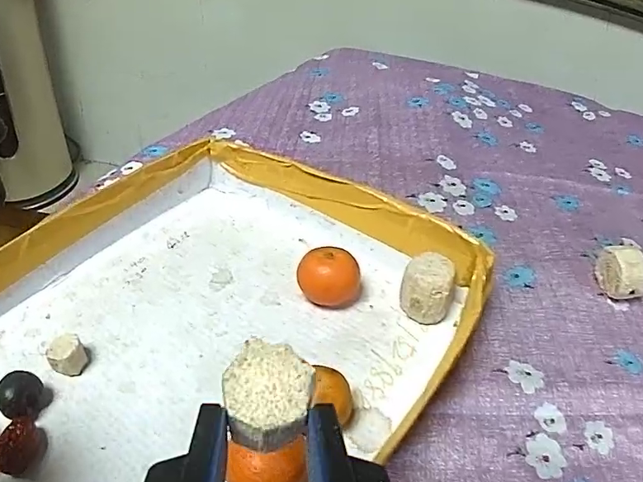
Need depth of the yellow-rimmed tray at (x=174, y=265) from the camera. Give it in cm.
30.8 cm

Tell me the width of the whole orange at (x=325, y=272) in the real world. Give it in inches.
1.4 in

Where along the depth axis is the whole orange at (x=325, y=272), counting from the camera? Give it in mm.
265 mm

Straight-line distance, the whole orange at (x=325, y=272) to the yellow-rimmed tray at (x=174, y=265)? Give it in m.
0.097 m

